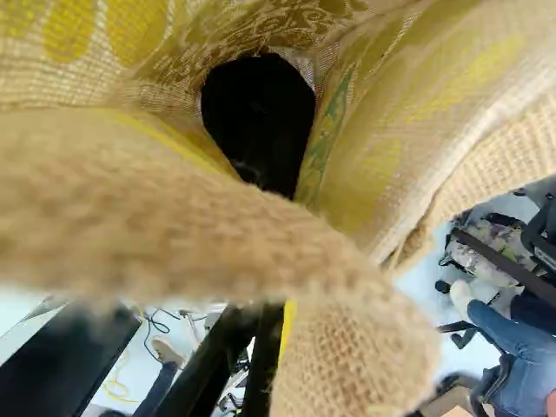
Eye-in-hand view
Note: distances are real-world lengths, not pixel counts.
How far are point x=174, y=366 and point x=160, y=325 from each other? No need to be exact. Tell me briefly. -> Straight-line distance, point x=174, y=366 to point x=160, y=325: 0.3 metres.
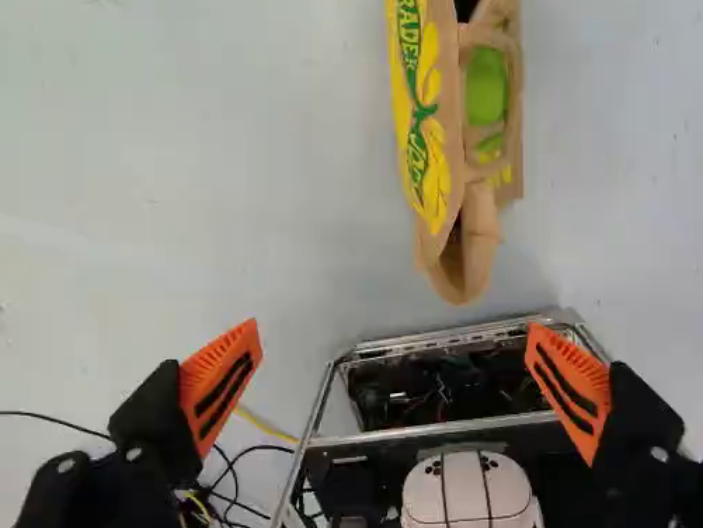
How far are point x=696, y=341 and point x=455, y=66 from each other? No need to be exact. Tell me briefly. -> Straight-line distance, point x=696, y=341 to point x=455, y=66: 0.9 metres.
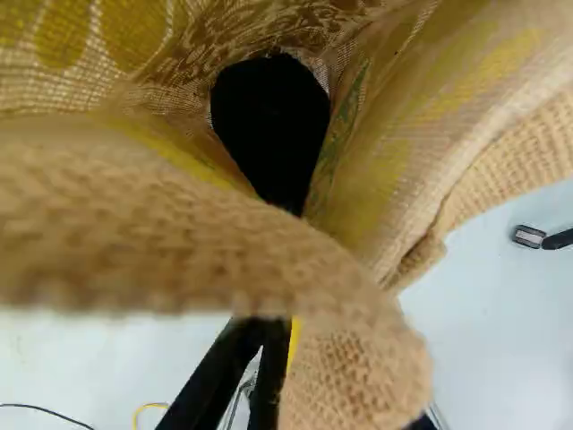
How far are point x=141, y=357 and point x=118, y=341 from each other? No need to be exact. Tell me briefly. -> Straight-line distance, point x=141, y=357 to point x=118, y=341: 0.1 metres.
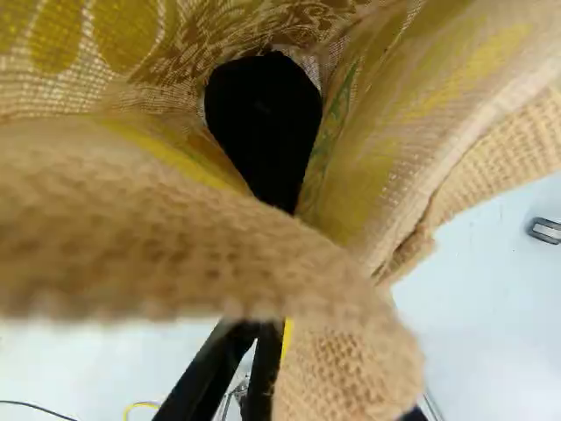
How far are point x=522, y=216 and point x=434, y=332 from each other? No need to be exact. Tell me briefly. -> Straight-line distance, point x=522, y=216 to point x=434, y=332: 0.4 metres.
